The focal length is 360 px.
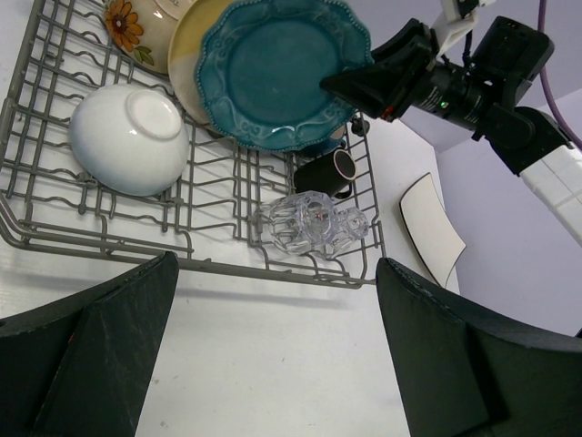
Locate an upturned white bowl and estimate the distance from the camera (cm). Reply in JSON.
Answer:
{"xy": [126, 137], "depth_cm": 32.7}

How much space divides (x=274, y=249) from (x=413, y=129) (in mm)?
642

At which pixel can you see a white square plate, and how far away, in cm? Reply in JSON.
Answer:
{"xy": [432, 232], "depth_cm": 81.7}

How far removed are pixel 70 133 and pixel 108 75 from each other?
11.6 centimetres

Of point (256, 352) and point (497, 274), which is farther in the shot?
point (497, 274)

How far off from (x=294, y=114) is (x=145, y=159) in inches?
8.04

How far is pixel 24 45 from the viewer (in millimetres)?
345

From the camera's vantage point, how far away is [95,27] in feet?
1.35

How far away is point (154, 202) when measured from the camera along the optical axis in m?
0.40

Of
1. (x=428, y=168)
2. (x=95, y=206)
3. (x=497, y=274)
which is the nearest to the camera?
(x=95, y=206)

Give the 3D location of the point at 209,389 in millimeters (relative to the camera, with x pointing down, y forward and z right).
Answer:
(181, 380, -86)

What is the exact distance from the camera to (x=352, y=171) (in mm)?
523

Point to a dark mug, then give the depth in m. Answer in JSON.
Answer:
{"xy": [329, 171], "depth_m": 0.508}

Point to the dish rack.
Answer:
[182,264]

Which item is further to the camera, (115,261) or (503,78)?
(503,78)

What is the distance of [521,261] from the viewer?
808 millimetres

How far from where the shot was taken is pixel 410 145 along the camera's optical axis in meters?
0.90

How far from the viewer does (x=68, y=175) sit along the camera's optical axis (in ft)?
1.14

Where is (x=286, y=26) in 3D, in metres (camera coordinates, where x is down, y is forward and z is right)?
(-0.208, 0.380, -0.003)

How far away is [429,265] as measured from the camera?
762 mm
